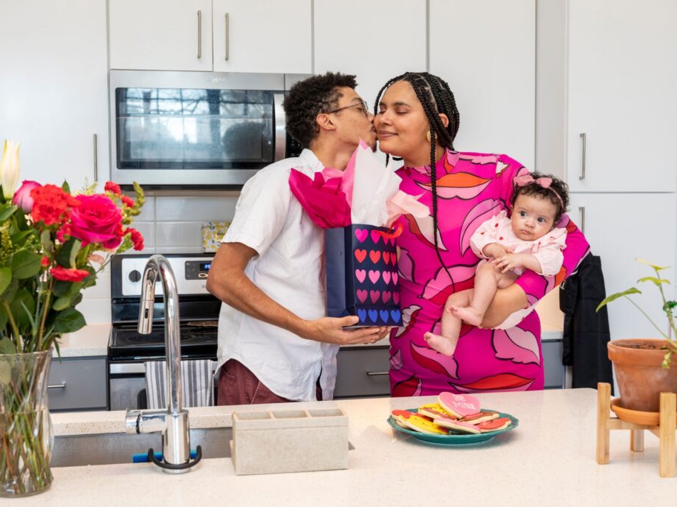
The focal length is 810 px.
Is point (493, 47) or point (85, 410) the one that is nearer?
point (85, 410)

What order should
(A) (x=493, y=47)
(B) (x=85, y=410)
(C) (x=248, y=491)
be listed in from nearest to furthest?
1. (C) (x=248, y=491)
2. (B) (x=85, y=410)
3. (A) (x=493, y=47)

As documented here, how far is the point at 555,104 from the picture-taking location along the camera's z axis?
3.20 meters

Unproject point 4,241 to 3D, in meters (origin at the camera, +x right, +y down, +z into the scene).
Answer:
(-0.48, -0.02, 1.16)

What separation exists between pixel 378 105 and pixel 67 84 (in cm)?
131

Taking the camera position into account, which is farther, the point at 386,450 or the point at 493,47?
the point at 493,47

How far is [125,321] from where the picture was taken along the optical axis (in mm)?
3253

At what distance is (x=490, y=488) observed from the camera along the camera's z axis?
1249mm

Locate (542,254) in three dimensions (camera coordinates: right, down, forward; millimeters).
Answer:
(512, 2, 2026)

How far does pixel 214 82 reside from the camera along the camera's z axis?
301cm

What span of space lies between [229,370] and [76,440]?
1.70 feet

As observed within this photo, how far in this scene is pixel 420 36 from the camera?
10.5 ft

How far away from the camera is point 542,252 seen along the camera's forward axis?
6.67 ft

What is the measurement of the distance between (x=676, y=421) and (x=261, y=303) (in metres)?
0.95

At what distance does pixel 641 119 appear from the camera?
10.5 feet

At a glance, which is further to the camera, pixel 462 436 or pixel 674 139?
pixel 674 139

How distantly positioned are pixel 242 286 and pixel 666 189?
2.07 meters

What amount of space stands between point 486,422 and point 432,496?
0.32m

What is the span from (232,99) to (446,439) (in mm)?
1902

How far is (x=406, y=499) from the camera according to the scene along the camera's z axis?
3.94 feet

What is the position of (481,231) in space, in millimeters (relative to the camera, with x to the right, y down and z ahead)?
(367, -57, 2071)

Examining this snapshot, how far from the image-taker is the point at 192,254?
3.28 meters

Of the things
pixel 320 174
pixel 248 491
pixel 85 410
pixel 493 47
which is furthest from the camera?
pixel 493 47
